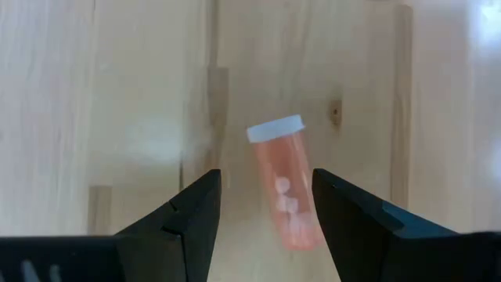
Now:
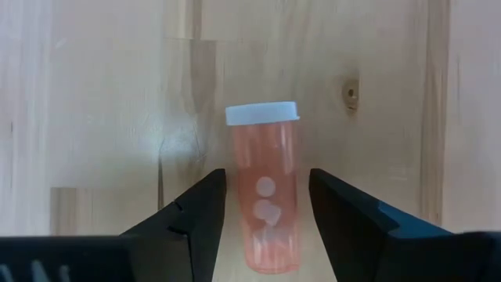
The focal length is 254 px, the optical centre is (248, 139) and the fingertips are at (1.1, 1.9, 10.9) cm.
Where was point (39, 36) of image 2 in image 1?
[85, 60]
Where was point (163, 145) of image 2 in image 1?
[183, 153]
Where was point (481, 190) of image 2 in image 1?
[438, 189]
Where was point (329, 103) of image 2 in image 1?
[318, 118]
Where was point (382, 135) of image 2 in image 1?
[360, 145]
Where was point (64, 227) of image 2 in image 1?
[99, 219]
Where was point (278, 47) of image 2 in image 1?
[278, 74]
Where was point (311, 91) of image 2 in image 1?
[305, 109]
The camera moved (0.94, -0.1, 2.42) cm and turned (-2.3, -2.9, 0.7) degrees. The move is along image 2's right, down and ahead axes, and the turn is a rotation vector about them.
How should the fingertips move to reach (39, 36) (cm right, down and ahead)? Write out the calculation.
Same point in image 1: (85, 60)
Lens distortion: small
With the camera's turn undone = (85, 60) rotated by (2.3, 2.9, -0.7) degrees = (100, 53)
Parallax in x = 100 - 39 = 61 px
Pixels from centre = 100 - 248 = -148 px
Depth = (focal length * move right - pixels from centre * move ahead) / parallax = (254 * 0.94 - (-148) * 2.42) / 61 = (238.76 - (-358.16)) / 61 = 596.92 / 61 = 9.8 cm
Right of the camera = (x - centre x) * depth / focal length = (39 - 248) * 9.8 / 254 = -8.1 cm
Down from the camera = (y - centre y) * depth / focal length = (36 - 139) * 9.8 / 254 = -4.0 cm
From the fingertips = (right, down, depth) - fingertips = (-8.1, -4.0, 9.8) - (1.1, 1.9, 10.9) = (-9.2, -5.9, -1.1) cm
Between the fingers? no
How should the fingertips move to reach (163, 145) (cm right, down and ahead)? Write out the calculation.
Same point in image 1: (183, 153)
Lens distortion: small
With the camera's turn undone = (183, 153) rotated by (2.3, 2.9, -0.7) degrees = (197, 143)
Parallax in x = 197 - 163 = 34 px
Pixels from centre = 197 - 248 = -51 px
Depth = (focal length * move right - pixels from centre * move ahead) / parallax = (254 * 0.94 - (-51) * 2.42) / 34 = (238.76 - (-123.42)) / 34 = 362.18 / 34 = 10.7 cm
Right of the camera = (x - centre x) * depth / focal length = (163 - 248) * 10.7 / 254 = -3.6 cm
Down from the camera = (y - centre y) * depth / focal length = (145 - 139) * 10.7 / 254 = 0.3 cm
From the fingertips = (right, down, depth) - fingertips = (-3.6, 0.3, 10.7) - (1.1, 1.9, 10.9) = (-4.7, -1.6, -0.2) cm
Between the fingers? maybe
